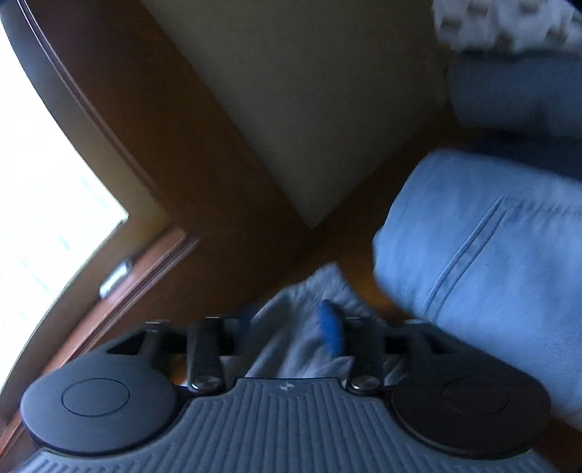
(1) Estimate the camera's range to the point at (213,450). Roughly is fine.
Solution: Roughly 4 centimetres.
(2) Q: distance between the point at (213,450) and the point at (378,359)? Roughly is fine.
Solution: It's about 5 centimetres.
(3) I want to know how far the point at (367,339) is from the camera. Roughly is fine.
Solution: Depth: 8 centimetres.
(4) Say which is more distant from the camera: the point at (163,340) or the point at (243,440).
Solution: The point at (163,340), by depth.
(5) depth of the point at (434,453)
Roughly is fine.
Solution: It's 3 centimetres away.
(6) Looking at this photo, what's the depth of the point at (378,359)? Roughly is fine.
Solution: Around 7 centimetres.
